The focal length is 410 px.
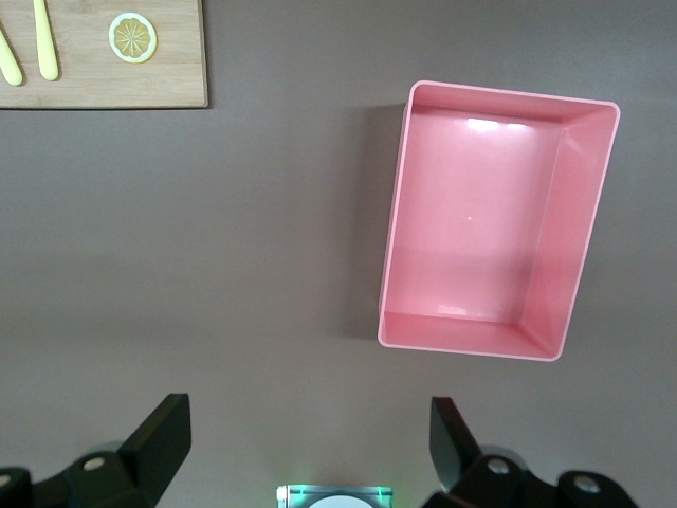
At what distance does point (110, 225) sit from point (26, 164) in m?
0.138

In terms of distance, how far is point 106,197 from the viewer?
1.904ft

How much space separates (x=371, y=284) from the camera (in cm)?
61.1

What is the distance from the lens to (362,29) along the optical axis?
532 millimetres

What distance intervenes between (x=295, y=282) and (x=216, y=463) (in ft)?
1.133

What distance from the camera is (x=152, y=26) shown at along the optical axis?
0.518 meters

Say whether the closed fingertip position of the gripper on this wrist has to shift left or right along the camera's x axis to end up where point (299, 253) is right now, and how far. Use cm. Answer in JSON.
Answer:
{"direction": "left", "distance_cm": 4.9}

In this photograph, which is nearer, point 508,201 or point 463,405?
point 508,201

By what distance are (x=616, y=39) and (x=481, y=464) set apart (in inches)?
25.02

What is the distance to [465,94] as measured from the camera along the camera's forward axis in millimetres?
484

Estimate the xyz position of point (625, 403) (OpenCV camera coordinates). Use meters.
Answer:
(0.460, 0.240, 0.656)

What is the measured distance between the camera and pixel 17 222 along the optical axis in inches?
23.13

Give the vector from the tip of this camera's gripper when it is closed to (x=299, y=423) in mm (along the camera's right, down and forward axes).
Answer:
(-56, 214, 499)

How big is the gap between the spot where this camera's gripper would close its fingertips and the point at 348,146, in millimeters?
455

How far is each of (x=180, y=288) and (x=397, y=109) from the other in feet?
1.330

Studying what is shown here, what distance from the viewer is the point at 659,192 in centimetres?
57.9

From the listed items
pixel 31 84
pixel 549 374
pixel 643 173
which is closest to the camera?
pixel 31 84

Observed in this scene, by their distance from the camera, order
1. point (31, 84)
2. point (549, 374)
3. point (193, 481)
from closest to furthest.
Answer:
point (31, 84), point (549, 374), point (193, 481)

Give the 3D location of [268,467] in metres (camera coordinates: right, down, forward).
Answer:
(-0.122, 0.354, 0.681)

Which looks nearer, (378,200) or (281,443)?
(378,200)

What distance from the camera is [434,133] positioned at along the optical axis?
1.841ft

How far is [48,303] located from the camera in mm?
615

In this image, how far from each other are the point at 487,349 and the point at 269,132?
414 millimetres

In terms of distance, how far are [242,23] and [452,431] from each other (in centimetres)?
56.5

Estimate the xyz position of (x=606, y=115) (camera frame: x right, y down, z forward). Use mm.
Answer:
(312, -164, 477)

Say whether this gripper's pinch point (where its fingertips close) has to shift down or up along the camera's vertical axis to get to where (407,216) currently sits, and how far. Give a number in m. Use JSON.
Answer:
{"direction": "up", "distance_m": 0.116}

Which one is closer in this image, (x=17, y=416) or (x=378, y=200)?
(x=378, y=200)
